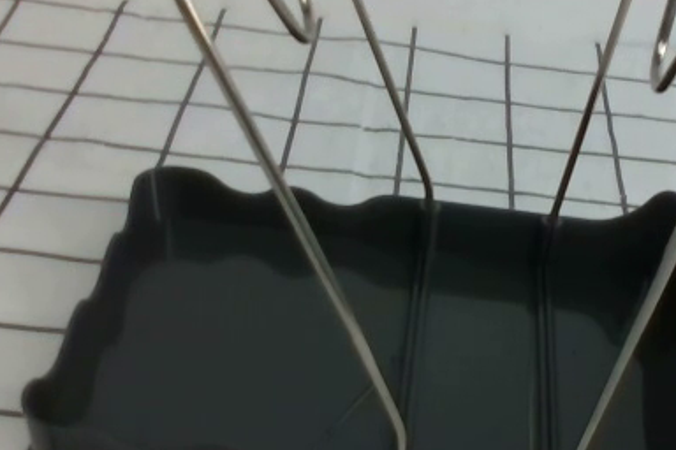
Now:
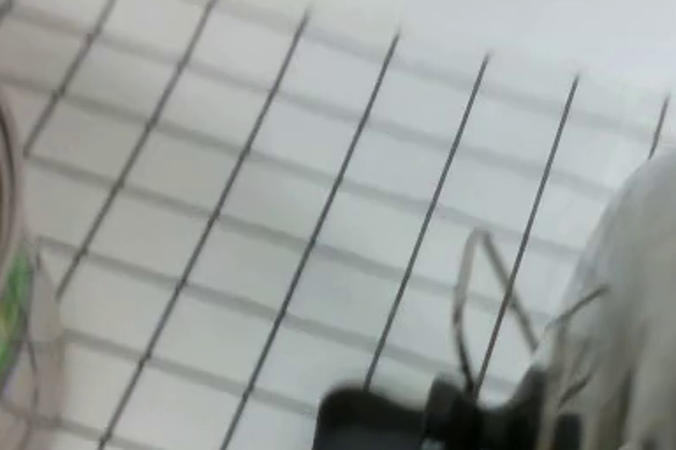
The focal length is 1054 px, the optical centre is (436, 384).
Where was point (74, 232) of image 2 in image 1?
out of view
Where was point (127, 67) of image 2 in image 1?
out of view
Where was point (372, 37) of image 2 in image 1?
out of view
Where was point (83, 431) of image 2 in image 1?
out of view
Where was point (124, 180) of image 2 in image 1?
out of view
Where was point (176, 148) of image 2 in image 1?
out of view
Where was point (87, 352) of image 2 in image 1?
out of view
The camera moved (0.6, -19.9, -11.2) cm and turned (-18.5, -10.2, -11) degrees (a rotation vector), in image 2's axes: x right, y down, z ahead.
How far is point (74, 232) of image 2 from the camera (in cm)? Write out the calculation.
Same point in image 1: out of view, so can't triangulate
Depth by eye ≈ 51.1 cm
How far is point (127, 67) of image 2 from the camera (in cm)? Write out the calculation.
Same point in image 1: out of view, so can't triangulate
Depth by eye ≈ 56.1 cm
